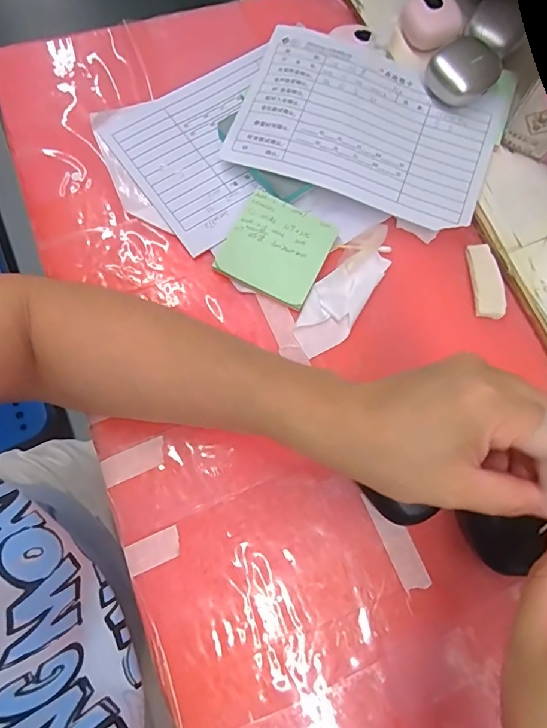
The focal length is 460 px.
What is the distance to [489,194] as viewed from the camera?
1.234ft

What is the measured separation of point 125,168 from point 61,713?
0.372m

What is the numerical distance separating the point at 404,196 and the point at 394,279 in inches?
2.64

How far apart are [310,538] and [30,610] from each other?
0.174 metres

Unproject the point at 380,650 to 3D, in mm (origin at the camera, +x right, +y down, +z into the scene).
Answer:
(70, 188, 300)

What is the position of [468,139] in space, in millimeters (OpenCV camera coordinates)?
(164, -188, 383)

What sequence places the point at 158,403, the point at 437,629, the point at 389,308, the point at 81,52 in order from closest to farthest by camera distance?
the point at 158,403 → the point at 437,629 → the point at 389,308 → the point at 81,52

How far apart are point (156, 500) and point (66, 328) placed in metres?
0.130

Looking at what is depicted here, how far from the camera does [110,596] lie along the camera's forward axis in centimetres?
26.6

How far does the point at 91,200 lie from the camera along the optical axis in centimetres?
37.6

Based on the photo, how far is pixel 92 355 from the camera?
264 mm

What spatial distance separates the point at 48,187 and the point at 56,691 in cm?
35.0

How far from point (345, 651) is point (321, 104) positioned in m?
0.412

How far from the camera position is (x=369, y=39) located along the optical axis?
0.412m

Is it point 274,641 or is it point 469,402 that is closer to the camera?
point 469,402

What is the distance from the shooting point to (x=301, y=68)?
392mm

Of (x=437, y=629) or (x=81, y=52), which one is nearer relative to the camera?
(x=437, y=629)

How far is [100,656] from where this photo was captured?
0.246 meters

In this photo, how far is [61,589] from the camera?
0.229 metres

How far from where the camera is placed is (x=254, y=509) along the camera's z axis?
0.317 m

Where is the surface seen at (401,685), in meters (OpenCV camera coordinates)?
(0.083, 0.208, 0.295)

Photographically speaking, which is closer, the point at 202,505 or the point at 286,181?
the point at 202,505

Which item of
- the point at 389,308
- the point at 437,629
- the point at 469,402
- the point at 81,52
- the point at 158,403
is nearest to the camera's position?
the point at 469,402
